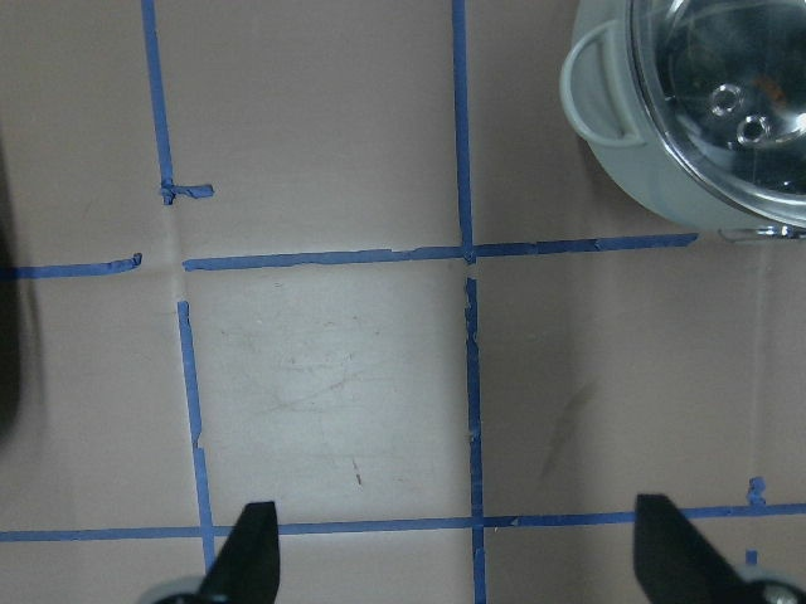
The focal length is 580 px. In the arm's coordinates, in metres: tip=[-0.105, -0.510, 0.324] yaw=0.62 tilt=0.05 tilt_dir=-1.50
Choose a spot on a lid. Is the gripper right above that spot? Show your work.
Lid: pixel (720, 66)
Spot straight below the gripper: (432, 313)
Offset right in the image ≈ 0.197 m
Offset up in the image ≈ 0.180 m
Image right, in the arm's axes = (cos(yaw), sin(yaw)) = (cos(0.62), sin(0.62)) = (0.814, 0.581)
Image up, in the arm's axes = (-sin(yaw), cos(yaw)) = (-0.581, 0.814)
Move = offset right × image right + offset up × image up = 0.197 × (0.814, 0.581) + 0.180 × (-0.581, 0.814) = (0.056, 0.261) m
Target = tip + move = (-0.105, -0.510) + (0.056, 0.261) = (-0.049, -0.249) m
Distance to move = √(0.056² + 0.261²) = 0.267 m
Lined up (within 0.02 m)? 0.267 ≥ 0.02, so no
